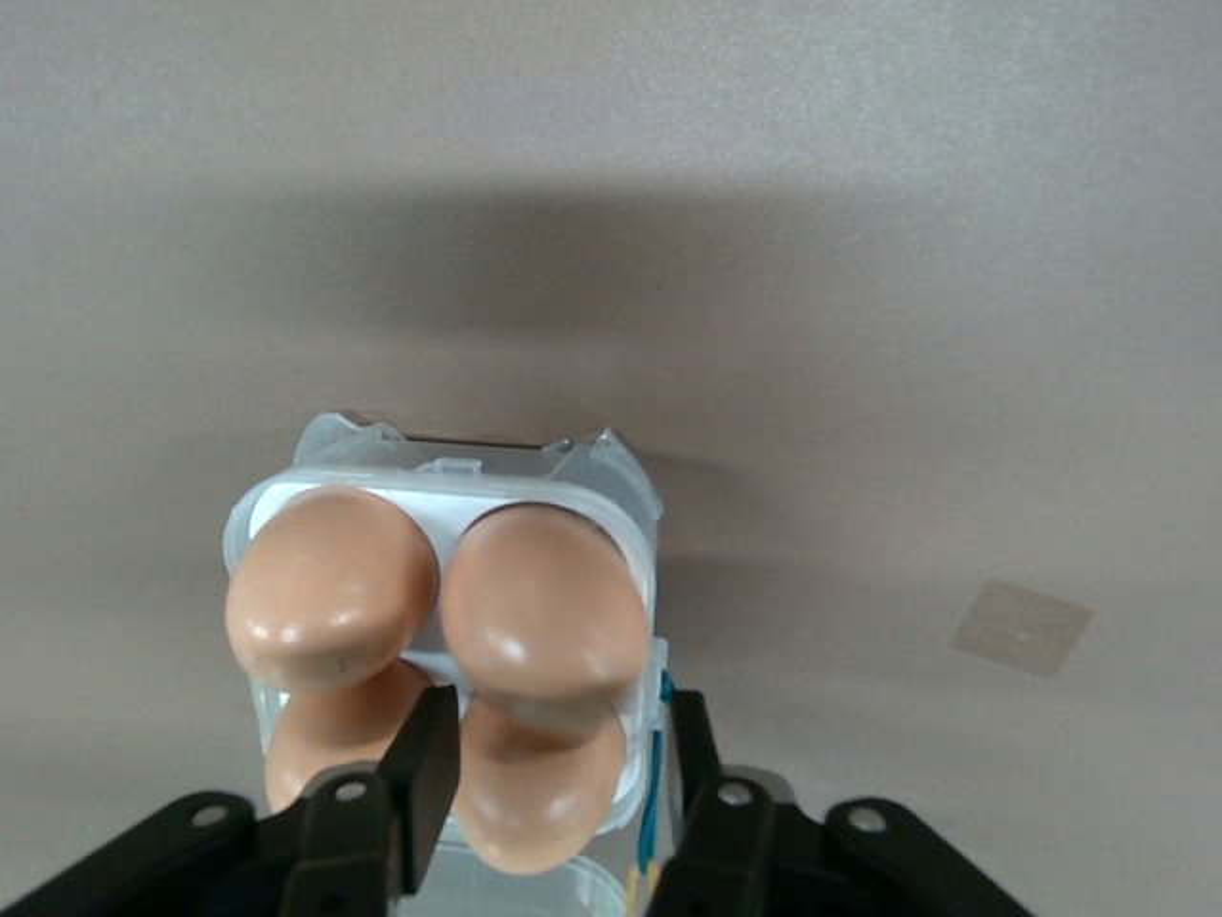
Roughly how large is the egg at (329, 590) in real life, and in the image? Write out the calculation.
True size ≈ 4.5 cm
Edges: (262, 681), (394, 505)
Size in pixels = √((394 − 262)² + (681 − 505)²) = 220 px
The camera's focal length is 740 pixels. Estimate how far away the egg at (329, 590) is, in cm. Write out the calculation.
Distance from the camera = focal length × true size / size in pixels = 740 × 4.5 / 220 = 15.1 cm
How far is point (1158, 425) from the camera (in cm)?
17.4
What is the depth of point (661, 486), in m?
0.194
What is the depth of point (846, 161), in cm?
16.1
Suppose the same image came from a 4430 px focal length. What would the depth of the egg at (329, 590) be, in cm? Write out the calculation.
Distance from the camera = focal length × true size / size in pixels = 4430 × 4.5 / 220 = 90.6 cm
